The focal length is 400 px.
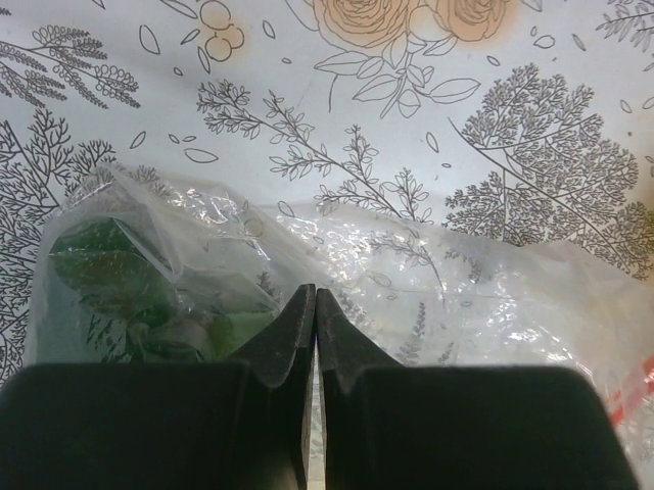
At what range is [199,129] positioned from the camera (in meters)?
0.14

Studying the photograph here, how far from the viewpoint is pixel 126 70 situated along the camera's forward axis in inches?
5.06

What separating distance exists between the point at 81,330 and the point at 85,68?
87 mm

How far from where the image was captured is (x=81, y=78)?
0.13 metres

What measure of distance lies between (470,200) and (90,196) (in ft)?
0.48

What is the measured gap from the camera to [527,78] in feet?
0.51

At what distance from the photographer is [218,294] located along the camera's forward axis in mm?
155

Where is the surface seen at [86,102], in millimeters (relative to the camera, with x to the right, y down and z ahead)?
(-76, -48, 129)

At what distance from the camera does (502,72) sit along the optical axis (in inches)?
6.00

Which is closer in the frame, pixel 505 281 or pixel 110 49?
pixel 110 49

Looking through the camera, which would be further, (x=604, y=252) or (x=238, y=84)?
(x=604, y=252)

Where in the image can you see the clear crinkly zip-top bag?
(429, 277)

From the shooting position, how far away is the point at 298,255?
15.9 cm

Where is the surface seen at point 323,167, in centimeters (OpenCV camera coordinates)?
(0.2, -3.0, 15.0)

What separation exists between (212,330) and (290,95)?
91 mm

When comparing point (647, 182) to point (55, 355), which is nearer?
point (55, 355)

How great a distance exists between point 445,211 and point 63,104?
0.14m

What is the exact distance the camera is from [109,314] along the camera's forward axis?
13.9cm
